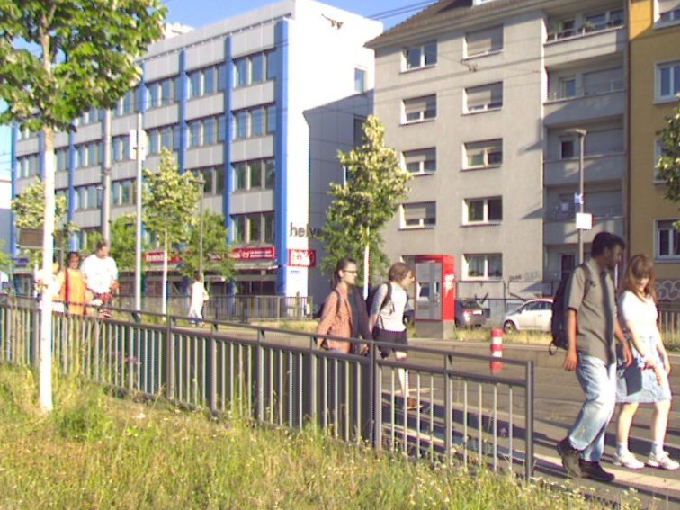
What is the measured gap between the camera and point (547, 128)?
42349mm

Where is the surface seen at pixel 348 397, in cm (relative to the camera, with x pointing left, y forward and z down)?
(-8, 719, 111)

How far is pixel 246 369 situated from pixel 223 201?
5137 centimetres

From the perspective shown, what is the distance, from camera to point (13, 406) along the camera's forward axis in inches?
323

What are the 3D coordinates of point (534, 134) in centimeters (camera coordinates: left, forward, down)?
(-930, 4227, -556)

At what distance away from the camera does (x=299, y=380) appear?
757 centimetres

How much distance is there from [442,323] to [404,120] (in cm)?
2856

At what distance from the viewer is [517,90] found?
43130mm

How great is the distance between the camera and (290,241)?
55363 millimetres

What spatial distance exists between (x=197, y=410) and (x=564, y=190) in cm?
3666

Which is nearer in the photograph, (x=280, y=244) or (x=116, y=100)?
(x=116, y=100)

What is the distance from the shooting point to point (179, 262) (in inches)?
2443

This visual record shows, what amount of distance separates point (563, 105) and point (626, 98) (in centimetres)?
317

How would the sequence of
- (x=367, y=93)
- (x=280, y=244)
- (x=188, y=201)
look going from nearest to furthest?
(x=188, y=201) < (x=280, y=244) < (x=367, y=93)

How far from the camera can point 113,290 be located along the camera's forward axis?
44.3 feet

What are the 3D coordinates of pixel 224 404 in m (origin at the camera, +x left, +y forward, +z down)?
(1.03, 8.07, 1.30)

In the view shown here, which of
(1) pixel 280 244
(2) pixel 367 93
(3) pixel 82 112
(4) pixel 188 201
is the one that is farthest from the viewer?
(2) pixel 367 93

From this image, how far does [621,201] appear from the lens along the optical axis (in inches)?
1593

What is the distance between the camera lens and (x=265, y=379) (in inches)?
310

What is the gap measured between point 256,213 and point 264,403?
161 feet

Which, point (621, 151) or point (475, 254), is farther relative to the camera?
point (475, 254)

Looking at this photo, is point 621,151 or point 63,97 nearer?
point 63,97

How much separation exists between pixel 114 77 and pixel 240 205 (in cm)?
4966
